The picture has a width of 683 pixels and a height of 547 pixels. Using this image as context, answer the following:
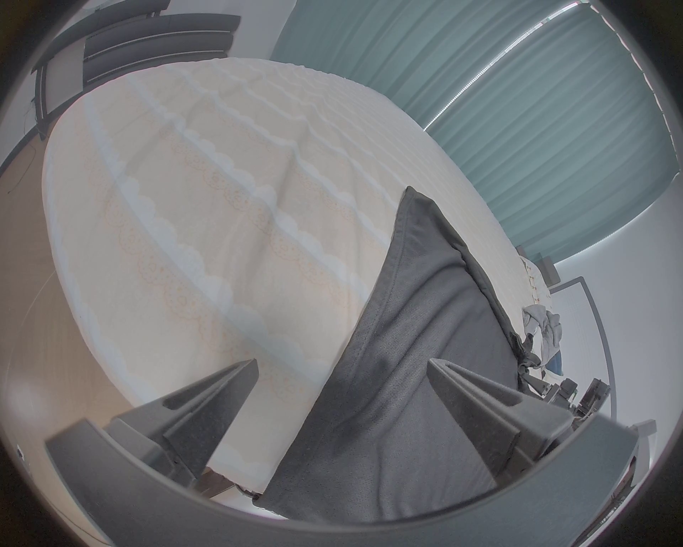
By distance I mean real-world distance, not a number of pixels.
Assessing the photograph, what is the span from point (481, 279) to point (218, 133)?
0.456 m

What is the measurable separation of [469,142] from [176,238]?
168.4cm

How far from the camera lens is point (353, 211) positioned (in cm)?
19.2

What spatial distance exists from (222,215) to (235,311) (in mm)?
69

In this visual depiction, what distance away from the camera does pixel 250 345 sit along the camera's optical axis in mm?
99

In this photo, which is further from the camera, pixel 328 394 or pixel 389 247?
pixel 389 247

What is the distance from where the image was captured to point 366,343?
0.134m

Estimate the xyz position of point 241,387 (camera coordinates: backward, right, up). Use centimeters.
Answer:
(-7.4, -4.8, -5.5)

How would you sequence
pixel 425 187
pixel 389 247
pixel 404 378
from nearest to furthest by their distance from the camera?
pixel 404 378 → pixel 389 247 → pixel 425 187

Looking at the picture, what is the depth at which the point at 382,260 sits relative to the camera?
186 millimetres

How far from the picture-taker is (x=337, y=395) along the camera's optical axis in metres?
0.109

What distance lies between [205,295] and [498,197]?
1.828 meters

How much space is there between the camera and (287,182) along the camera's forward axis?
16.0 cm

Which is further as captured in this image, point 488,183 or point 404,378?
point 488,183

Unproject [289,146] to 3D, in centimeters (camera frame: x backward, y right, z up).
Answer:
(-18.1, -5.8, 14.5)

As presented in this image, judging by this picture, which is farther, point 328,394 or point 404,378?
point 404,378

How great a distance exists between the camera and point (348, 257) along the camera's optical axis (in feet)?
0.536

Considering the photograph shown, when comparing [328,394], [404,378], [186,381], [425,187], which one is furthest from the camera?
[425,187]

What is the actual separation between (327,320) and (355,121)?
416 millimetres

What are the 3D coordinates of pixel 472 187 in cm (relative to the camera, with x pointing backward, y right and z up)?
(-91.9, 81.2, 52.6)

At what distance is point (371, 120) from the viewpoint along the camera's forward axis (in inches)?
15.53

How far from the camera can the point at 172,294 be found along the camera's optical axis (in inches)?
3.32

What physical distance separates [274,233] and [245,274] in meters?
0.040
